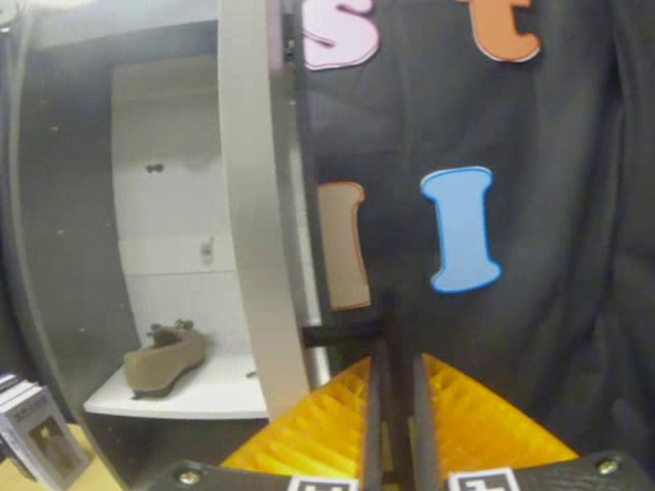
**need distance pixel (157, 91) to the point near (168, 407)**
608 millimetres

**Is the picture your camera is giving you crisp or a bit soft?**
A bit soft and hazy.

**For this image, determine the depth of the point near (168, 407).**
506 millimetres

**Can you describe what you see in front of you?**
A grey cabinet with a pale interior stands open on the left, with a brown shoe resting on a white shelf inside. To the right, colourful cut-out letters are fixed to a dark, wrinkled fabric backdrop. My orange gripper fingers are at the bottom, and some books are at the lower left.

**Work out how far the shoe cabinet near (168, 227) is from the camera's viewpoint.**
746 millimetres

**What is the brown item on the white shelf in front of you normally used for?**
It is a shoe, which is worn to cover and protect a foot.

